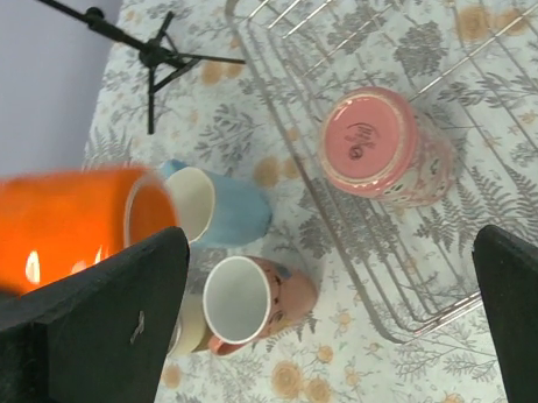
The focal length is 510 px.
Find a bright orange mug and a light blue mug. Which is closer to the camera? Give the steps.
Bright orange mug: at (39, 225), depth: about 22.9 cm
Light blue mug: at (220, 204), depth: about 50.8 cm
Compare the depths: 22.9 < 50.8
Closer to the camera: bright orange mug
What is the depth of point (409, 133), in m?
0.373
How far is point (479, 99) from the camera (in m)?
0.500
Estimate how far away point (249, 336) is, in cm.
46.9
